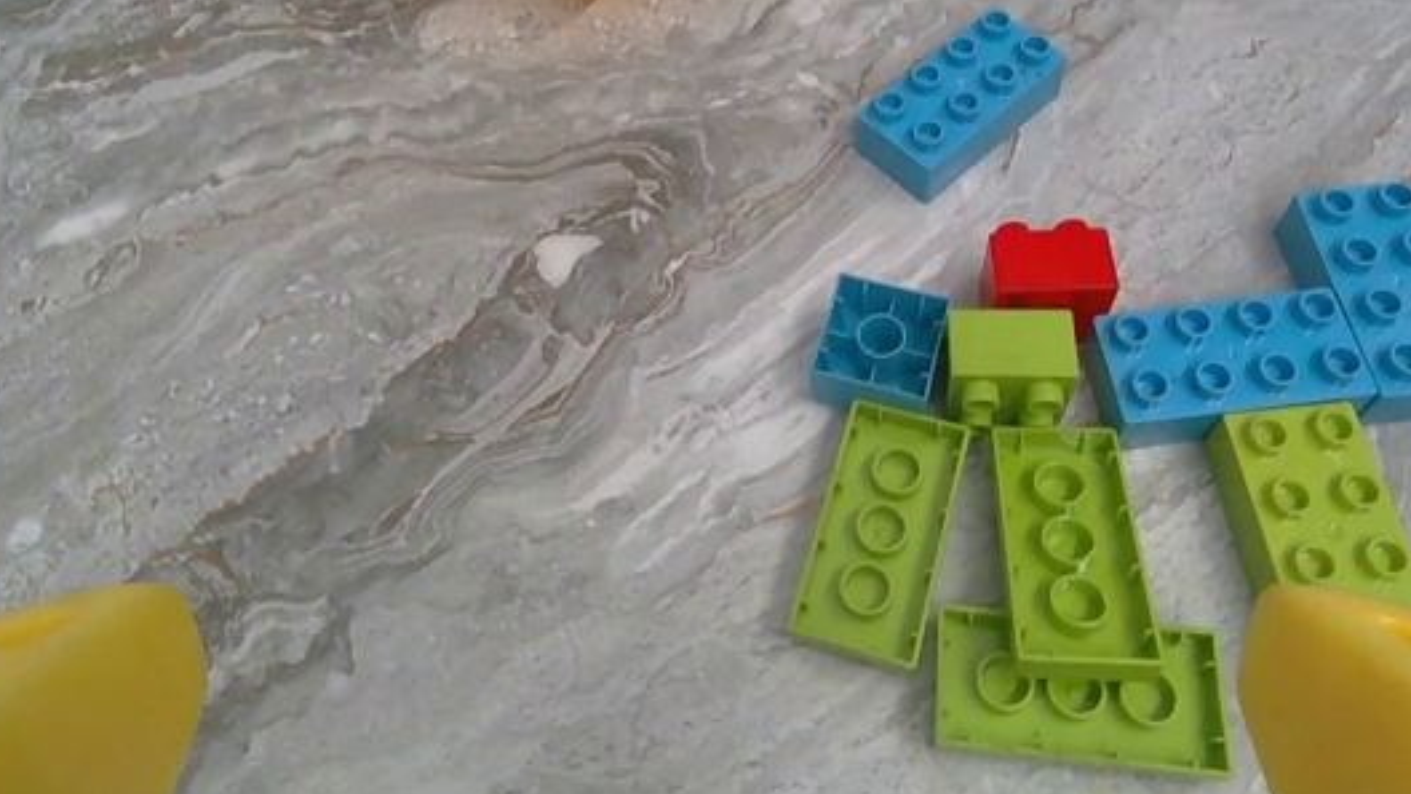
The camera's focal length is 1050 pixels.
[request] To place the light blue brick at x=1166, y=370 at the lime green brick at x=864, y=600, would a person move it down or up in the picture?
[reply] down
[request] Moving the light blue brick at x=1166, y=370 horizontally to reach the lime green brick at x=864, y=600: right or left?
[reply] left
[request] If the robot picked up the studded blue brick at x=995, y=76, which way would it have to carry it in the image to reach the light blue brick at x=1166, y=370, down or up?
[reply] down
